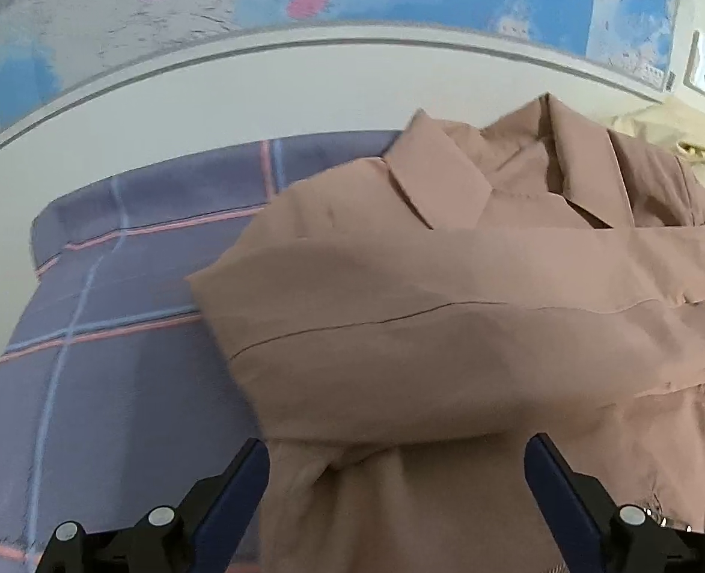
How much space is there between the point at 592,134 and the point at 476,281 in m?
0.250

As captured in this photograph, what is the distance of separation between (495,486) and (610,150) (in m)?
0.334

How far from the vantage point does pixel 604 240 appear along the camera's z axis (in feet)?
0.716

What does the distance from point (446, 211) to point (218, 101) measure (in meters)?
0.232

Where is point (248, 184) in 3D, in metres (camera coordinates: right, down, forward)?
(-0.101, -0.099, 0.340)

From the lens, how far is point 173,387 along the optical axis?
18.4cm

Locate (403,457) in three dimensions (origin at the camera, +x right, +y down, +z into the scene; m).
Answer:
(0.020, 0.069, 0.139)

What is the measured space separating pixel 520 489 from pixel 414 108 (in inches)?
12.92

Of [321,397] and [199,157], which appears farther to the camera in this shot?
[199,157]

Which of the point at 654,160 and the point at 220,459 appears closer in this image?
the point at 220,459

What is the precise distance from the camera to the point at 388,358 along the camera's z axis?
14.4cm

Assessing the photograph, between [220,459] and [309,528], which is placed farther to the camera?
[220,459]

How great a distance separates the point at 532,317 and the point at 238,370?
0.440 feet

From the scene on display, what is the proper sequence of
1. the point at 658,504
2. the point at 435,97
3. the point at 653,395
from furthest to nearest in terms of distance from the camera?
1. the point at 435,97
2. the point at 653,395
3. the point at 658,504

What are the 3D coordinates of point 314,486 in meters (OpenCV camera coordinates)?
(-0.017, 0.078, 0.132)

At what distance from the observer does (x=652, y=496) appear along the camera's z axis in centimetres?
11.2

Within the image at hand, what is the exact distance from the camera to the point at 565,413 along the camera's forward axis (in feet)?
0.424

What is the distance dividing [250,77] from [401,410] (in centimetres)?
31.0

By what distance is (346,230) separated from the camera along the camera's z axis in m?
0.236

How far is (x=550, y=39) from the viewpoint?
0.276 m

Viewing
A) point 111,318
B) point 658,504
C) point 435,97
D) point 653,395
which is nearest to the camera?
point 658,504

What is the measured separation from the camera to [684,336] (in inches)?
6.10

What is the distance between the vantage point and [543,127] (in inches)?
11.83
